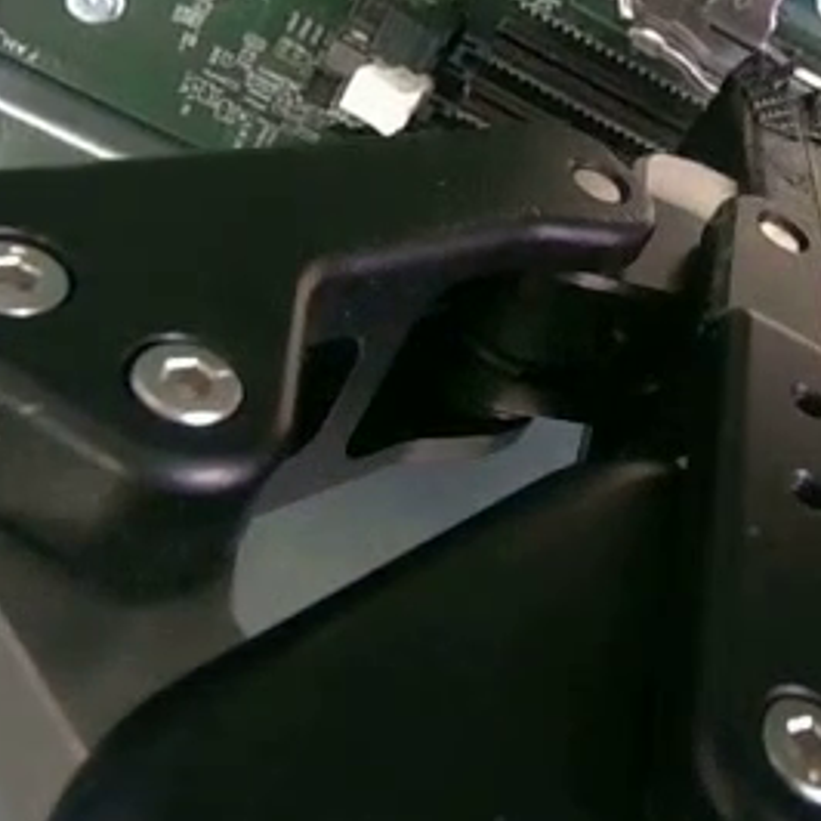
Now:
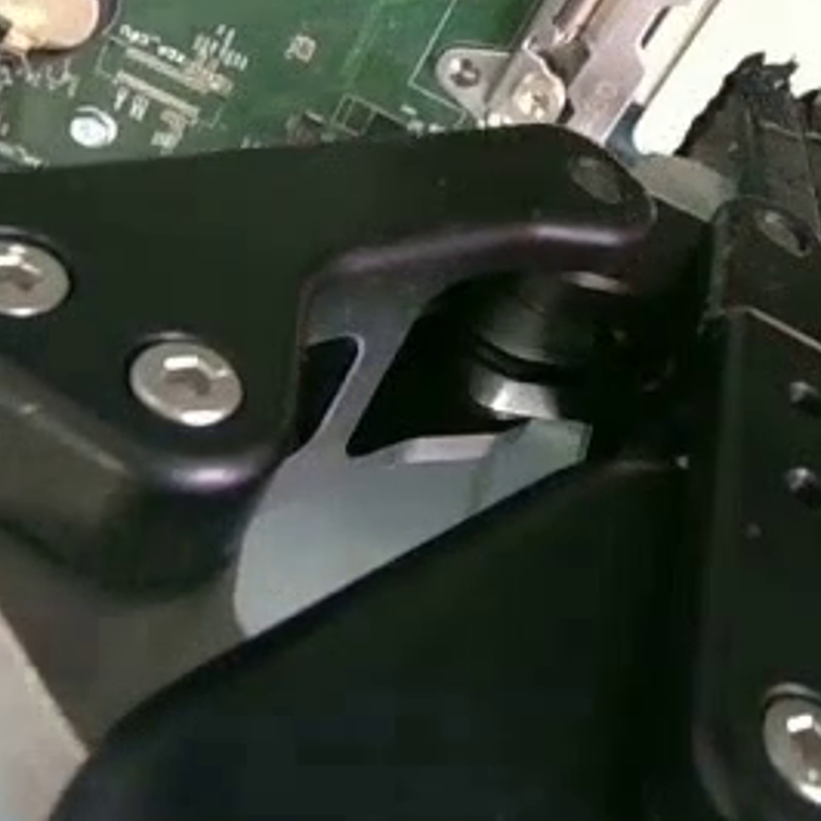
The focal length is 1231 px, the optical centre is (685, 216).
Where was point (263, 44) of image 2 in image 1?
out of view
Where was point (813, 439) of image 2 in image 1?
on the gripper
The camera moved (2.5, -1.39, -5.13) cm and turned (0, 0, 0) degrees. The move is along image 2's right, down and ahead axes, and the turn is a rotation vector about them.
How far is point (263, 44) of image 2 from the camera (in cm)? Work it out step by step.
Same point in image 1: out of view, so can't triangulate
Estimated depth ≈ 20.8 cm
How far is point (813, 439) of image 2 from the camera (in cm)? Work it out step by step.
Same point in image 1: it moves with the camera, so can't triangulate
Estimated depth ≈ 8.7 cm
